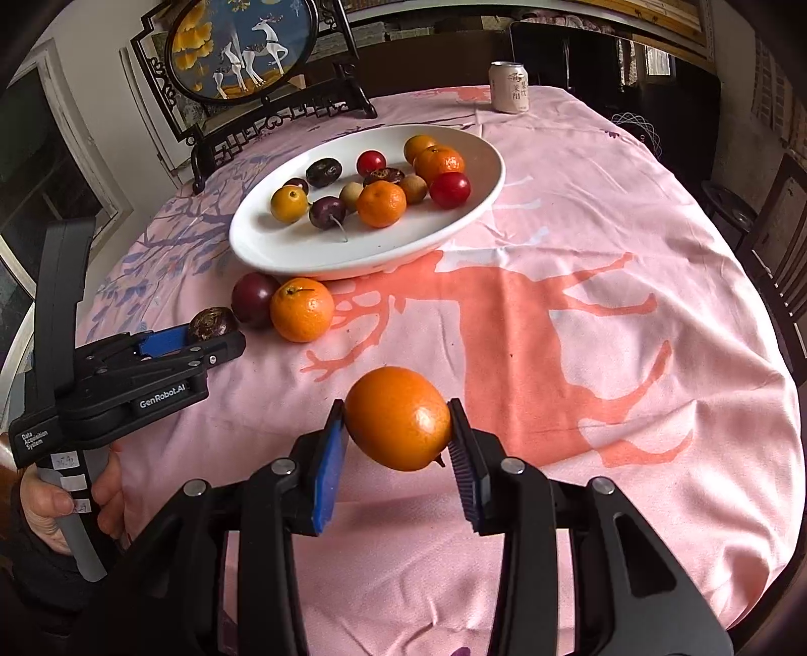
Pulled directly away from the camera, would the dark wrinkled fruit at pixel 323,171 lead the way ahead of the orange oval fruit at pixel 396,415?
Yes.
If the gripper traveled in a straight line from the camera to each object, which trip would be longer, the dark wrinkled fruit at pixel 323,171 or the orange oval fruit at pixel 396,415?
The dark wrinkled fruit.
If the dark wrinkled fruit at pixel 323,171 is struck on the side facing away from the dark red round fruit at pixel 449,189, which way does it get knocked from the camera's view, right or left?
Right.
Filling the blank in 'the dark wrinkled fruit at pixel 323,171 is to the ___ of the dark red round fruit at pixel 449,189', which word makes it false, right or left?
Right.
